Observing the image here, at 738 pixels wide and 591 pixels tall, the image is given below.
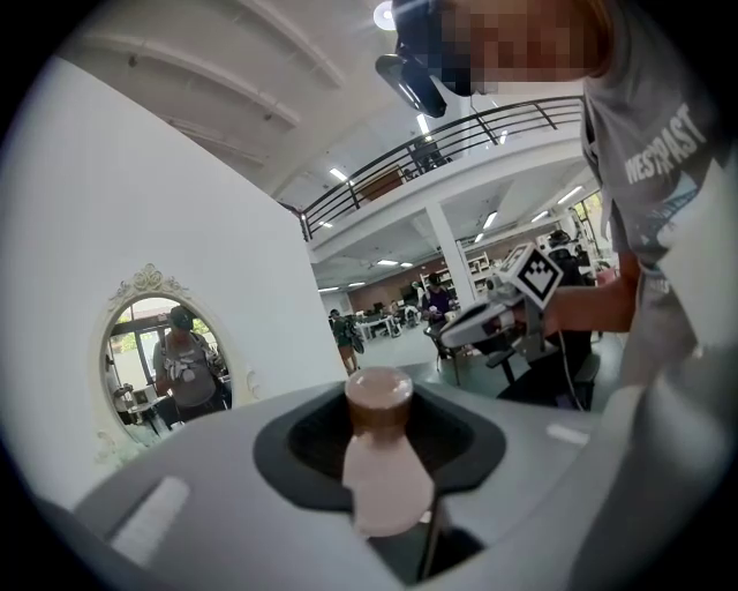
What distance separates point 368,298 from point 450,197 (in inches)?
143.26

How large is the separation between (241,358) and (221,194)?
841 mm

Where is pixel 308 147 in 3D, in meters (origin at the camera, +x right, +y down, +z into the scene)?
(-1.494, -3.577, 3.303)

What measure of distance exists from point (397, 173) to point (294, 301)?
118.25 inches

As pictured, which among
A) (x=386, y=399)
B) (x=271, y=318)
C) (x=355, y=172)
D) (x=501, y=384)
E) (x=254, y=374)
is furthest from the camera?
(x=355, y=172)

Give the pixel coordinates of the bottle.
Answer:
[386, 462]

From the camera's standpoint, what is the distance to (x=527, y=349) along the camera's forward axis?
0.728 feet

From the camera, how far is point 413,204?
247.5cm

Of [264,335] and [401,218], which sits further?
[401,218]

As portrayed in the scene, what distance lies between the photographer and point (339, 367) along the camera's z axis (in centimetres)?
115.5

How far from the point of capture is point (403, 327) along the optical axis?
4959mm

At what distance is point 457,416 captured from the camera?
0.06 metres

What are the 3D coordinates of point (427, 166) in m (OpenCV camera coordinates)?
(0.982, -2.242, 2.541)

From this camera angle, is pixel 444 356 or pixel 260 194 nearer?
pixel 260 194

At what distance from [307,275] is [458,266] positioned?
81.84 inches

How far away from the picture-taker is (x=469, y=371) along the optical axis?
6.942ft

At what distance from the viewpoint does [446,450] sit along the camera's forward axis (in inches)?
2.51

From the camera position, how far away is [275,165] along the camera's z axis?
143.37 inches
